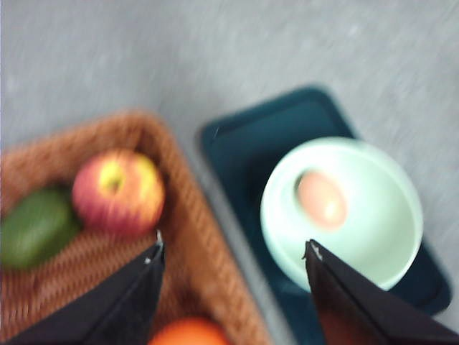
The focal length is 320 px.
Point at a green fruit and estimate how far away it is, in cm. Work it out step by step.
Position in the image: (35, 226)
Opposite edges: (19, 202), (54, 254)
Size in pixels = √((54 - 19)² + (254 - 202)²) = 63 px
Physical size ≈ 5.3 cm
Distance from the camera = focal length · physical size / size in pixels = 320 · 5.3 / 63 = 26.9 cm
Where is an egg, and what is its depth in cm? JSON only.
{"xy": [321, 200], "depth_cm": 33.0}
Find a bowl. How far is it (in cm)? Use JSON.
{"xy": [379, 223], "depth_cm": 31.7}
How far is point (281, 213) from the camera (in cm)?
31.2
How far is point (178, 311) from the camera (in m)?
0.294
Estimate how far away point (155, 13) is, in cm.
41.1
